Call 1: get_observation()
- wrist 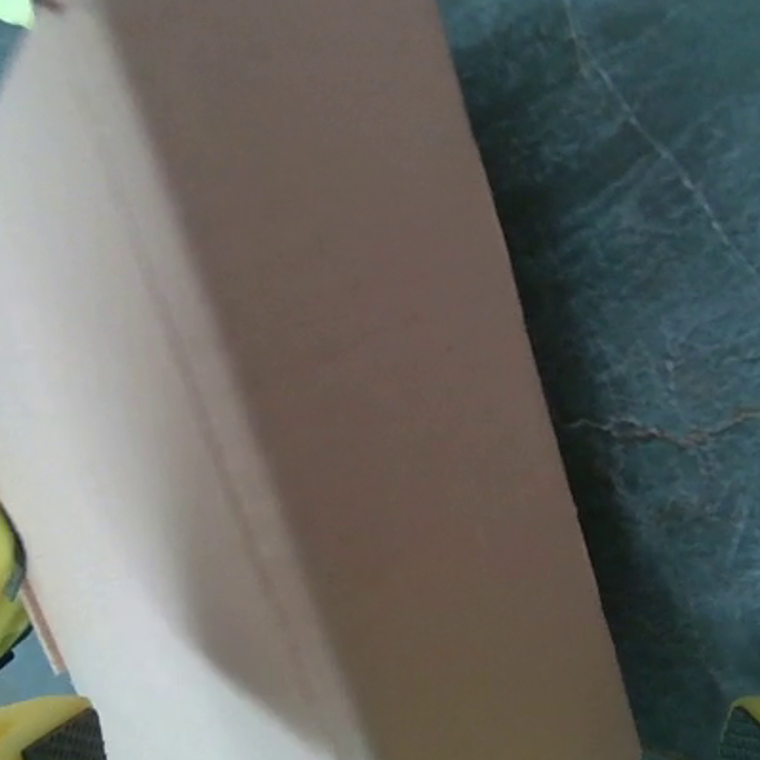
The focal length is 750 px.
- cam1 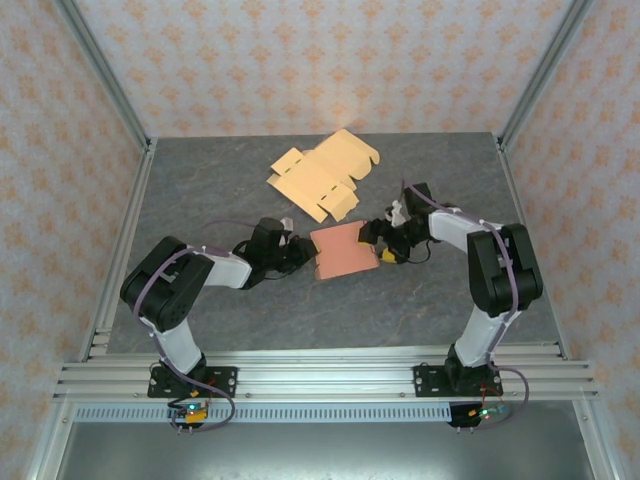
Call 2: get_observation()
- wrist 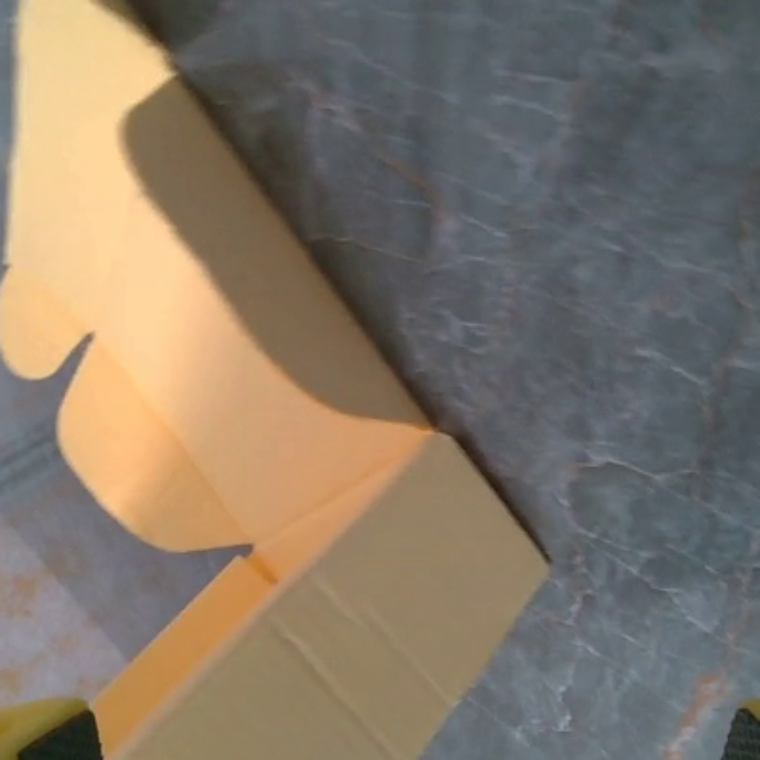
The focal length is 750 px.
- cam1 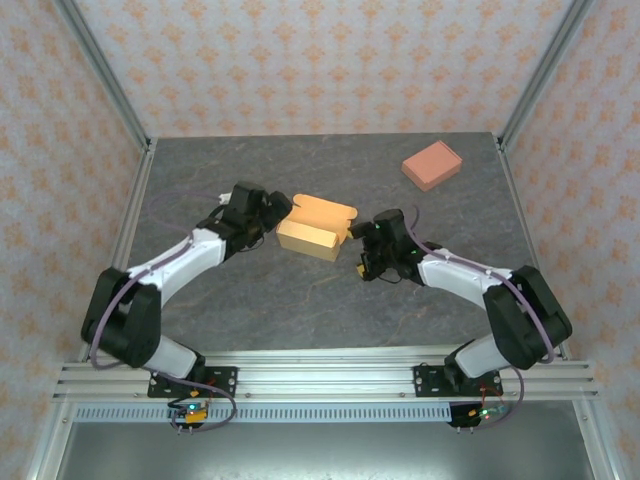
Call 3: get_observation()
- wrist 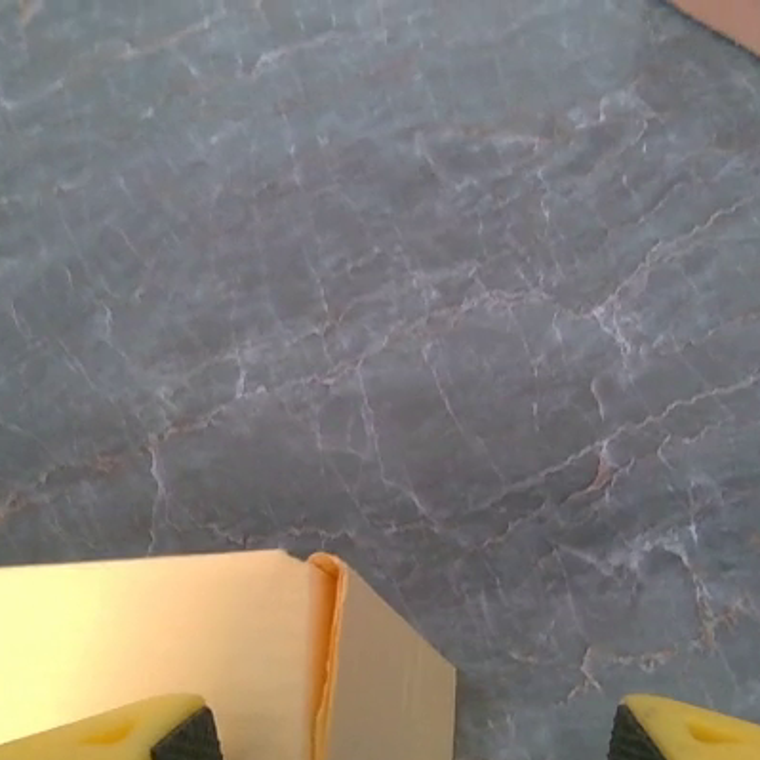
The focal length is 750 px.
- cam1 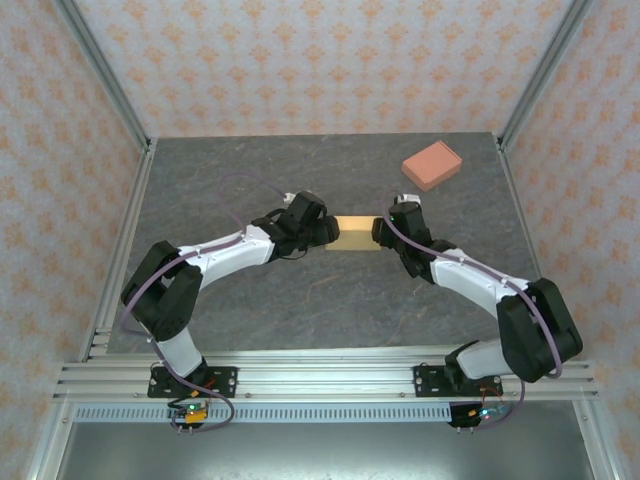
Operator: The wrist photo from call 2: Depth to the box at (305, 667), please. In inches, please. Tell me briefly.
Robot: From the lens, the box at (305, 667) is about 5.3 inches away.
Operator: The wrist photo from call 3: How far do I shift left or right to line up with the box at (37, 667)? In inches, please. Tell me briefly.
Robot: To be in line with the box at (37, 667), the fingertips should slide 2.2 inches left.
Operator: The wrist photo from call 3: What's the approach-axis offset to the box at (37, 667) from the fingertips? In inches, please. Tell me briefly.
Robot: The axial distance from the jaws to the box at (37, 667) is 0.7 inches.
